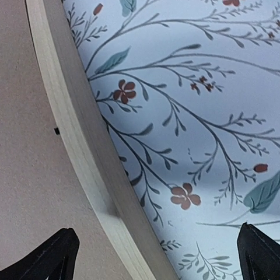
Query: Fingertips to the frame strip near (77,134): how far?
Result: 71 mm.
